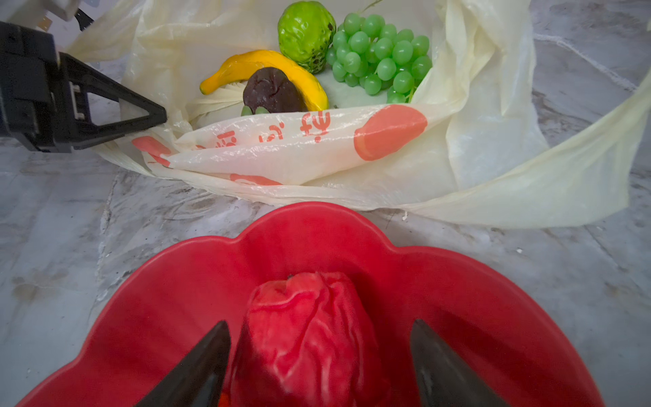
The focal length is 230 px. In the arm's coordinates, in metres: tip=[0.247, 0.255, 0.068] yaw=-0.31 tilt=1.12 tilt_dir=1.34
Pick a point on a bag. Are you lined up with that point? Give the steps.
Bag: at (475, 106)
Where the gripper would land, going straight down: (322, 332)
Error right in the image: about 0.094 m
Error up in the image: about 0.110 m
Image right, in the arm's axes = (cos(yaw), sin(yaw)) = (cos(-0.31), sin(-0.31)) = (0.952, -0.305)
Image up, in the arm's axes = (-sin(yaw), cos(yaw)) = (0.305, 0.952)
Move = error right * image right + error up * image up = 0.094 * (0.952, -0.305) + 0.110 * (0.305, 0.952) = (0.123, 0.076) m
Goal = tip + move = (0.247, 0.255) + (0.123, 0.076) = (0.370, 0.331) m
Distance to move = sqrt(0.123^2 + 0.076^2) = 0.145 m
Lined up (within 0.02 m)? 0.145 >= 0.02, so no
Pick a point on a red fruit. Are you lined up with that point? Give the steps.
Red fruit: at (303, 310)
Where the gripper would land, going straight down: (322, 332)
Error right in the image: about -0.006 m
Error up in the image: about 0.005 m
Image right, in the arm's axes = (cos(yaw), sin(yaw)) = (cos(-0.31), sin(-0.31)) = (0.952, -0.305)
Image up, in the arm's axes = (-sin(yaw), cos(yaw)) = (0.305, 0.952)
Move = error right * image right + error up * image up = -0.006 * (0.952, -0.305) + 0.005 * (0.305, 0.952) = (-0.004, 0.007) m
Goal = tip + move = (0.247, 0.255) + (-0.004, 0.007) = (0.243, 0.262) m
Distance to move = sqrt((-0.004)^2 + 0.007^2) = 0.008 m
Lined up (within 0.02 m)? 0.008 < 0.02, so yes
